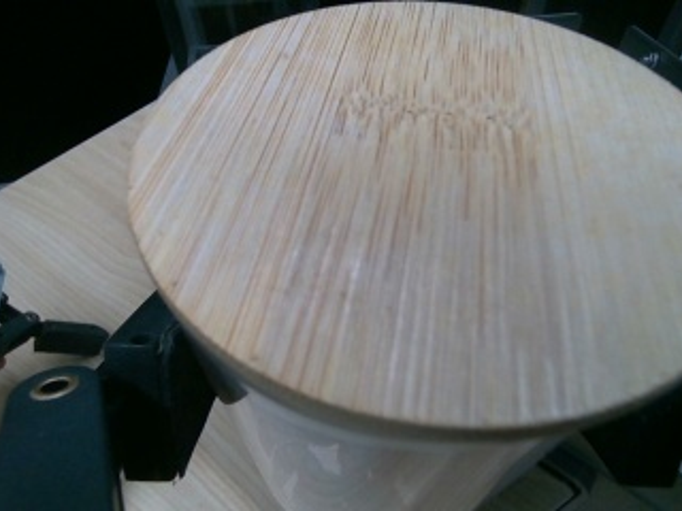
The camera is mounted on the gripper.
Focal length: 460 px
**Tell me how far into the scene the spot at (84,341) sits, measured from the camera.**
300 mm

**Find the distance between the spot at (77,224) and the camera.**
404 mm

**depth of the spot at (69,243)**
389 mm

